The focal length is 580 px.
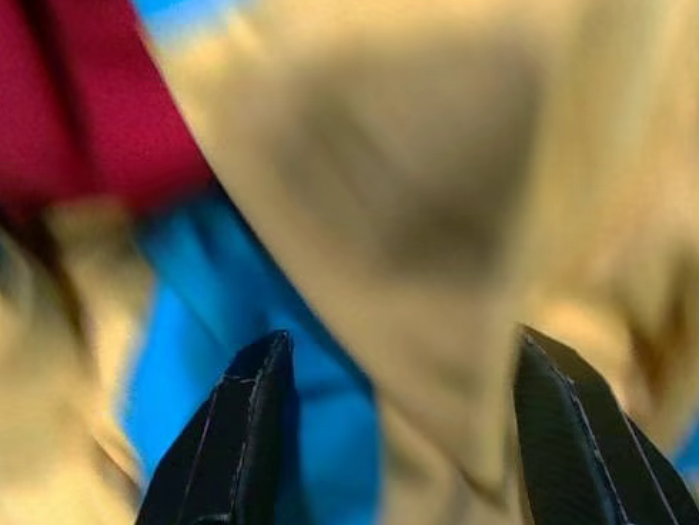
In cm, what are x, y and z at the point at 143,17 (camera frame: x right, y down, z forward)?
(-2.8, -3.3, 7.9)

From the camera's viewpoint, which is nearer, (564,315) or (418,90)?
(418,90)

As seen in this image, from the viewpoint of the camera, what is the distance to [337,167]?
0.267 ft

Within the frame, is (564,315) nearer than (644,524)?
No

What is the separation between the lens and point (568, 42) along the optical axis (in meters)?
0.073

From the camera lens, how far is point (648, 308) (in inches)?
4.08

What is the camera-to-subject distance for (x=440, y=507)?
0.103m

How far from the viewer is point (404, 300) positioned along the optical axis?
0.092 meters

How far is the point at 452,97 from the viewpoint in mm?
73

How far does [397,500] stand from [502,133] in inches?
2.67

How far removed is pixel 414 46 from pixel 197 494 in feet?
0.203

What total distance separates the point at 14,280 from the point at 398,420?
6.9 cm

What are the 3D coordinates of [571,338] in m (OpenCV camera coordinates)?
(0.039, 0.014, 0.103)

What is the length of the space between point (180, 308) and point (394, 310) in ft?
0.135

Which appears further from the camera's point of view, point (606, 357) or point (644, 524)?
point (606, 357)

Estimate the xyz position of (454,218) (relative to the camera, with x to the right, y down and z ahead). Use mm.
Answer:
(15, -6, 81)

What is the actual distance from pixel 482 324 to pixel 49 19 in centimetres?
7.6

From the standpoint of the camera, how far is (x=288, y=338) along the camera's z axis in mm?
107

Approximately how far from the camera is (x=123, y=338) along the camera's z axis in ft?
0.353

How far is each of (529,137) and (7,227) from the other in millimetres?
82

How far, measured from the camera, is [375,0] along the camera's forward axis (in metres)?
0.073
